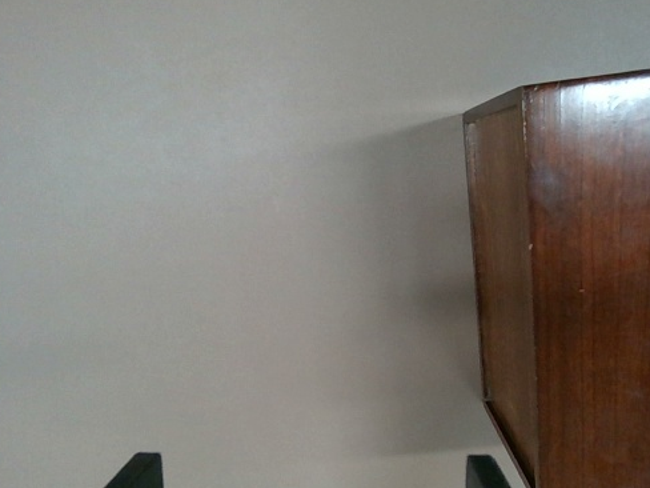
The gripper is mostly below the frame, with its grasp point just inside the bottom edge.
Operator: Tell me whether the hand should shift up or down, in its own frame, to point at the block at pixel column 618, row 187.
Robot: You'd move up.
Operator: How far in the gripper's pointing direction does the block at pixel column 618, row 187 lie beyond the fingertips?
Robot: 21.8cm.
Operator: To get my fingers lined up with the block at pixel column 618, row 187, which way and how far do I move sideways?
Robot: That's 20.7cm right.
